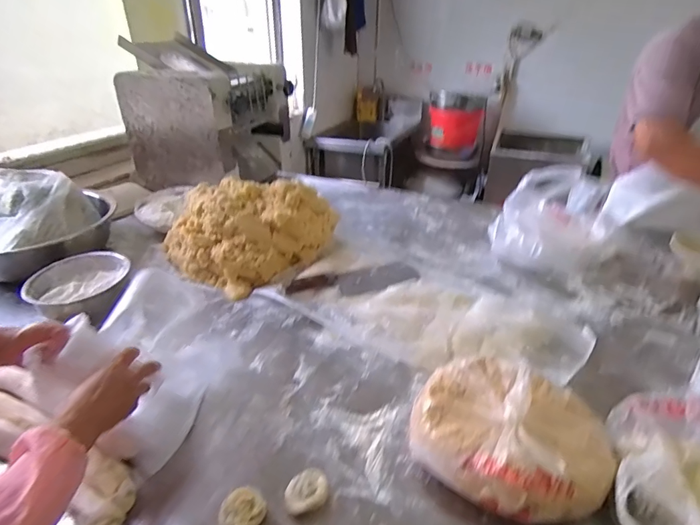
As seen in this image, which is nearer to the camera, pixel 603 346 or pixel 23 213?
pixel 603 346

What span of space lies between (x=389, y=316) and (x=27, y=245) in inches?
32.76

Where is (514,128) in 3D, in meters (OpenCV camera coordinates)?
(0.984, -0.801, 2.540)

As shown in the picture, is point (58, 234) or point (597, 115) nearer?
point (58, 234)

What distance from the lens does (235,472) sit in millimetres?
579

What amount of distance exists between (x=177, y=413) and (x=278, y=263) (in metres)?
0.40

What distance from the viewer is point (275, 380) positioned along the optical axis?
717mm

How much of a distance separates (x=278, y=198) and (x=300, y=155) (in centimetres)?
147.4

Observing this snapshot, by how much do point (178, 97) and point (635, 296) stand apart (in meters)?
1.24

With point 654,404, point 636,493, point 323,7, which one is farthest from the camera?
point 323,7

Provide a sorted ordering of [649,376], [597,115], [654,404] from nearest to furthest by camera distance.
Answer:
[654,404]
[649,376]
[597,115]

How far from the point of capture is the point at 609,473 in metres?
0.50

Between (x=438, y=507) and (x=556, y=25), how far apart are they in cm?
263.1

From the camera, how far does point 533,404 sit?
21.65 inches

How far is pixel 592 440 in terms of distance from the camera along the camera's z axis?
0.52 m

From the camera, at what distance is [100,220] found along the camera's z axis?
1.02m

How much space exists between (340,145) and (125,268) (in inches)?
70.54

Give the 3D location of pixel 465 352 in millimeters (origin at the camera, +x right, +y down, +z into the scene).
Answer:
(201, 157, 744)

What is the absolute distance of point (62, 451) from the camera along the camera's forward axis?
1.460 ft

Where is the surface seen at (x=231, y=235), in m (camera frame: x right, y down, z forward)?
(-0.264, -0.060, 0.933)

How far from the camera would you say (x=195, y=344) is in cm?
71.6

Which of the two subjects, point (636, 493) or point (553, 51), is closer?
point (636, 493)

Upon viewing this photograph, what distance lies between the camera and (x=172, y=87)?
115.0 centimetres
